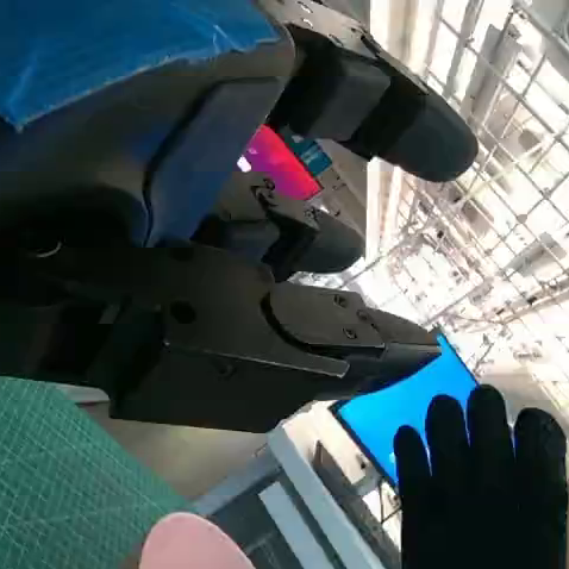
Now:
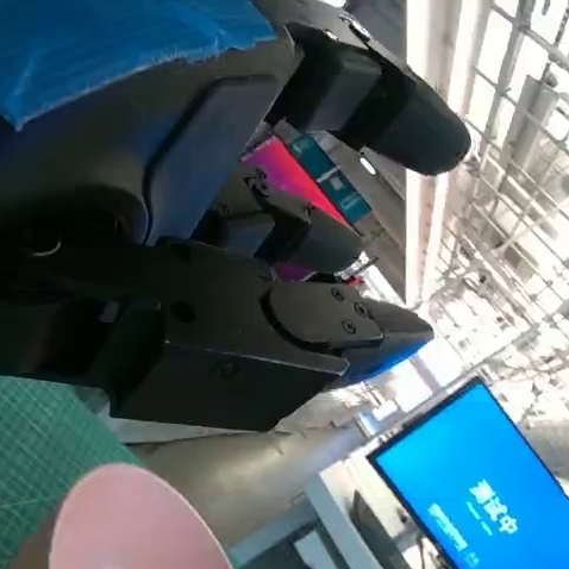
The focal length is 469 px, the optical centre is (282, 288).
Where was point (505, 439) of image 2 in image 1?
[462, 387]
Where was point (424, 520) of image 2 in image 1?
[383, 466]
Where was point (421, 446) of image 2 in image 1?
[382, 396]
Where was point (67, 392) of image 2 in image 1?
hidden
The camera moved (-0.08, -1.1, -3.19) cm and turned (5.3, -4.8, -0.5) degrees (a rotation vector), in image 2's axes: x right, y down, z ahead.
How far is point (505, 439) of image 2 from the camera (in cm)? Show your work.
Same point in image 1: (462, 387)
Lens distortion: small
Corrected for the turn = (462, 387) rotated by (-5.3, 4.8, 0.5) degrees = (513, 440)
Shift in x = 513 - 505 = 8 px, too small to triangulate
Depth ≈ 112.3 cm
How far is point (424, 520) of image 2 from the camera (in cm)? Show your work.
Same point in image 1: (383, 466)
Lens distortion: small
Corrected for the turn = (383, 466) rotated by (-5.3, 4.8, 0.5) degrees = (428, 523)
Shift in x = 428 - 424 = 4 px, too small to triangulate
Depth ≈ 109.1 cm
